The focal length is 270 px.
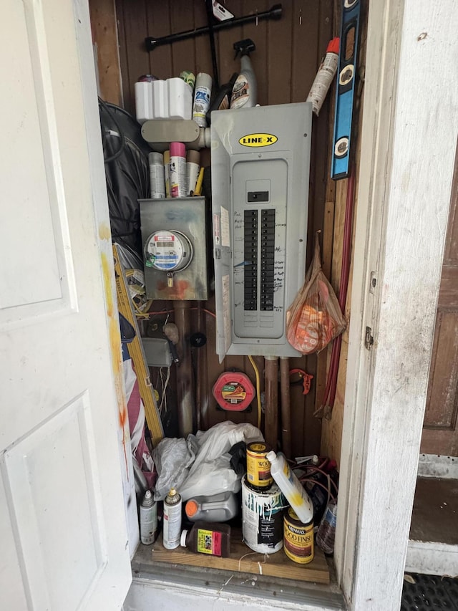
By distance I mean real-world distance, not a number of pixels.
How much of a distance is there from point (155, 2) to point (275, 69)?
0.65 meters

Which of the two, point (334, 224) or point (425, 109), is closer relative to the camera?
point (425, 109)

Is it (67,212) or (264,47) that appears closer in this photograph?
(67,212)

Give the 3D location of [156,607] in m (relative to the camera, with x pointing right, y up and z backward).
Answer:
(-0.27, -1.11, -0.99)

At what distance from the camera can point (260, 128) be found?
1.13 m

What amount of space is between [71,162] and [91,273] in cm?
28

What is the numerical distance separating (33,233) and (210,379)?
3.84 feet

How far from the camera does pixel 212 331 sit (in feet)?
4.92

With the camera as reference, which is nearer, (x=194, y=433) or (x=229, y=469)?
(x=229, y=469)

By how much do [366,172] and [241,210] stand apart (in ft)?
1.90

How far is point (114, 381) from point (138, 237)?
717mm

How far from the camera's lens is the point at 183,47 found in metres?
1.28

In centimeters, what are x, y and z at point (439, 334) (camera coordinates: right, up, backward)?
(96, -13, -123)

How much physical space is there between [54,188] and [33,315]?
30 cm

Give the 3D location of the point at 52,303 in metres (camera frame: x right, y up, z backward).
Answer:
(-0.40, 0.00, -0.61)

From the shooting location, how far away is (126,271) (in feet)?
4.16

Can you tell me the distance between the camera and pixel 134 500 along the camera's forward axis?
1.08m

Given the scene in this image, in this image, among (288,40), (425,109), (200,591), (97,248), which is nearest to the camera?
(425,109)

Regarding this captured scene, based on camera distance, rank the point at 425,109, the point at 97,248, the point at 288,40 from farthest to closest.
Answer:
the point at 288,40 > the point at 97,248 > the point at 425,109

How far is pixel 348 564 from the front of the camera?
0.87m

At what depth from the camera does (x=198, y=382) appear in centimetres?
152

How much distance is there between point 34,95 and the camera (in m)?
0.56

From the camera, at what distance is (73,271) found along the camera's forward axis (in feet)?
2.21
